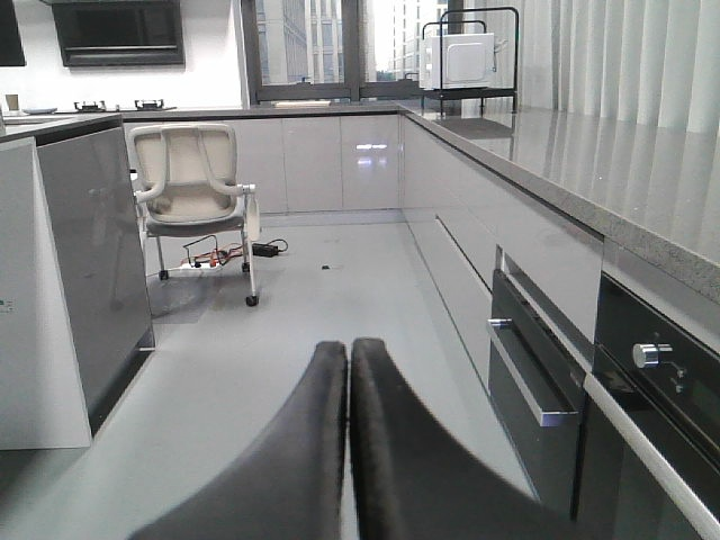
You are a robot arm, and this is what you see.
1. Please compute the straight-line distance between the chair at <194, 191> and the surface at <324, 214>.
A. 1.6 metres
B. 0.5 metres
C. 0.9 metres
A
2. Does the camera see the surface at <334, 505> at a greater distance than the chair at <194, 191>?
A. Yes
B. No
B
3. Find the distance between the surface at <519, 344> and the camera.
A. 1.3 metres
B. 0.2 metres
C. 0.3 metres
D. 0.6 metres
A
